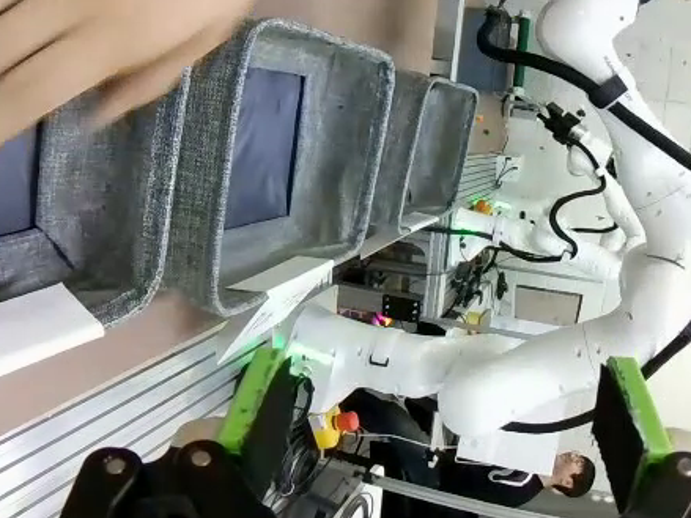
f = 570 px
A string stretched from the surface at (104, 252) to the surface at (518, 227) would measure 71.7 in.
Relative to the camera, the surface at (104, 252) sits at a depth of 14.0 in.
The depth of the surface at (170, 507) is 3.6 in.
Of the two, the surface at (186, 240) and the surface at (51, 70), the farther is the surface at (186, 240).
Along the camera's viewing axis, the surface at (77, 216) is 13.8 in out.
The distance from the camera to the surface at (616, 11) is 25.4 in.
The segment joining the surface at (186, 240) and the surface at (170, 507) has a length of 12.7 in.
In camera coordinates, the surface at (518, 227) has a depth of 78.6 in.
